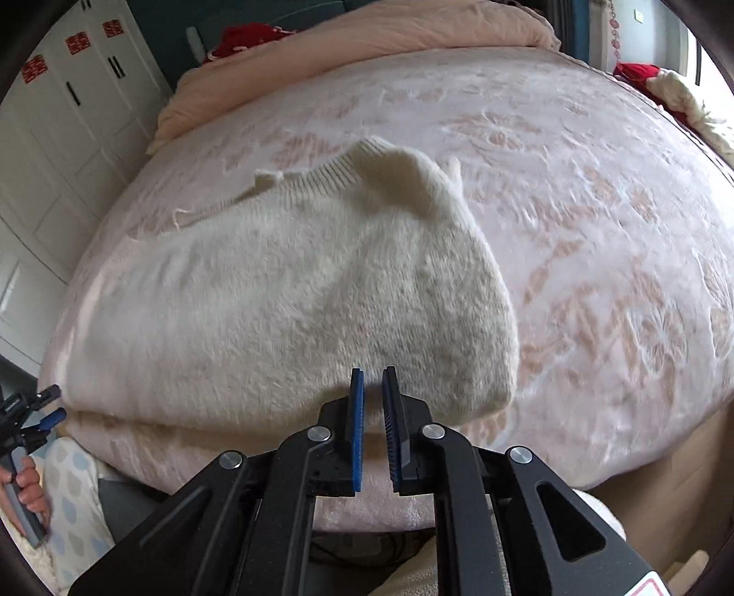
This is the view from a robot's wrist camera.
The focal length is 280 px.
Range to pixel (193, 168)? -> Depth: 457 millimetres.
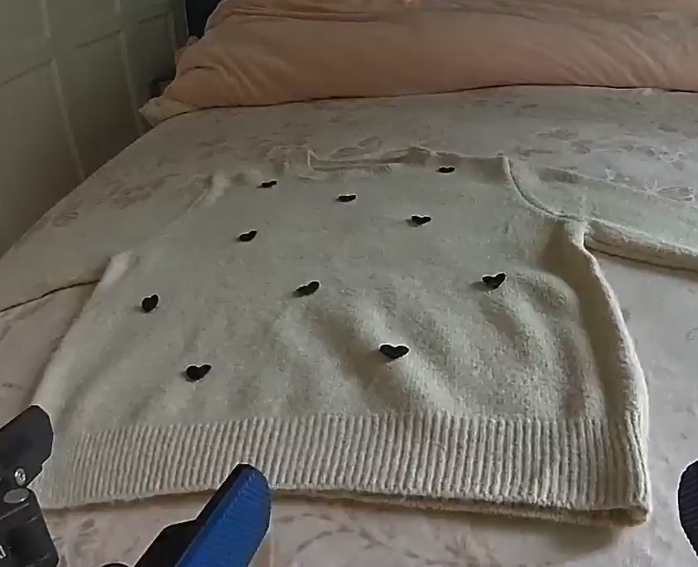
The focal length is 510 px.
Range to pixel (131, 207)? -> Depth: 702 millimetres.
